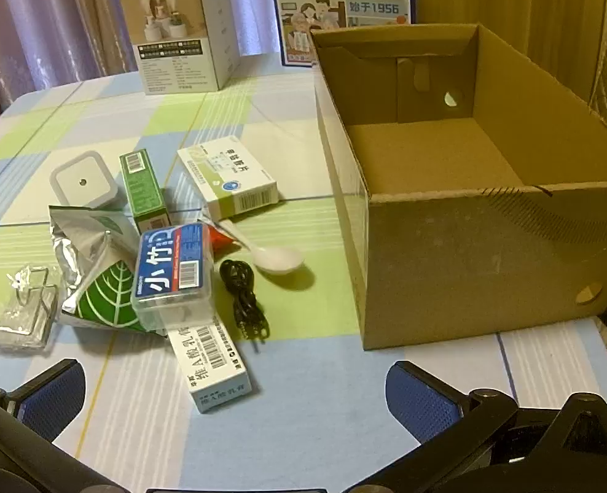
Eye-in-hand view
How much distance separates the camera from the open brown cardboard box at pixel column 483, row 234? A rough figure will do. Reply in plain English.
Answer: The camera sees the open brown cardboard box at pixel column 483, row 234 at a depth of 26 centimetres.
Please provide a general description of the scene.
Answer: A table covered with a checked cloth in blue, green and white holds a group of small packaged goods, a spoon and a black cable on the left. An open, empty-looking cardboard box stands on the right, with further packages and curtains in the background. Two dark gripper fingers are visible along the lower edge.
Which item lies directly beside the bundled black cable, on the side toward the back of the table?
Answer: The white spoon
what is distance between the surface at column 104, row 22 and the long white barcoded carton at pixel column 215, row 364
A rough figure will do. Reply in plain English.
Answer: A string stretched from the surface at column 104, row 22 to the long white barcoded carton at pixel column 215, row 364 would measure 156 centimetres.
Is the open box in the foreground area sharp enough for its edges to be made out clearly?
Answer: Yes, its edges are clear
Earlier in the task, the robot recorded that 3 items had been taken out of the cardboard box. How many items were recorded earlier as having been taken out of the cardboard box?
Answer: 3 items
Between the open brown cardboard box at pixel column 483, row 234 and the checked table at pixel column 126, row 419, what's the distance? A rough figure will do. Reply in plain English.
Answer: The open brown cardboard box at pixel column 483, row 234 and the checked table at pixel column 126, row 419 sit about 26 centimetres from each other.
